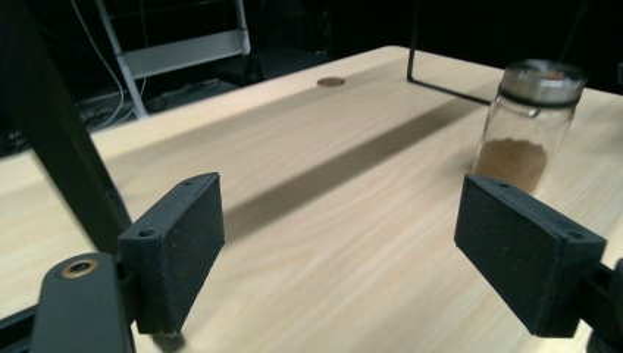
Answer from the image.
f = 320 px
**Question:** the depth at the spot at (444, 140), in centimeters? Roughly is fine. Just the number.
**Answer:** 31

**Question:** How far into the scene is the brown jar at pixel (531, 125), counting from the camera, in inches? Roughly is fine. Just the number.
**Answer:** 8

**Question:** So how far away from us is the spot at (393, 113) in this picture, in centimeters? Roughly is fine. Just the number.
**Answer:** 36

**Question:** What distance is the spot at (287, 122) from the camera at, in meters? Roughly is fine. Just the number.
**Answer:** 0.35

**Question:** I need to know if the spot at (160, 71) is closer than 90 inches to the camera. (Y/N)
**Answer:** Y

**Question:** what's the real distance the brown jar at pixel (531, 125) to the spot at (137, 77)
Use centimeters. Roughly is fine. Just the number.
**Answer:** 194

